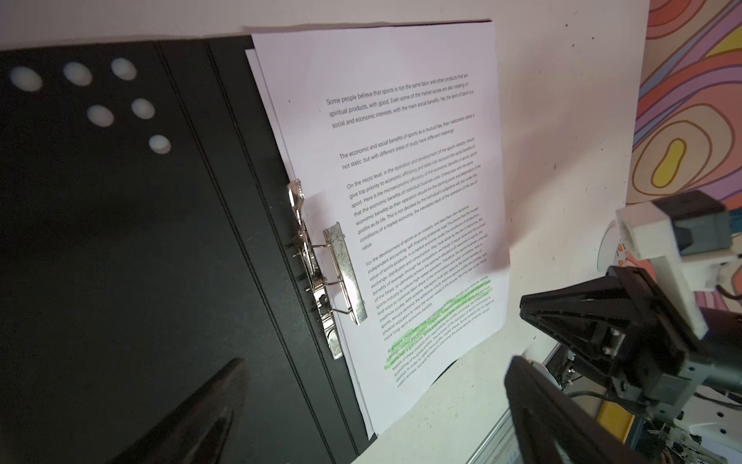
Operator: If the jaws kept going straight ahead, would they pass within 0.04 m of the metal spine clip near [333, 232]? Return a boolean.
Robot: true
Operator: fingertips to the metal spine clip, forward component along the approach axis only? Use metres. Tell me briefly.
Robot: 0.095 m or so.
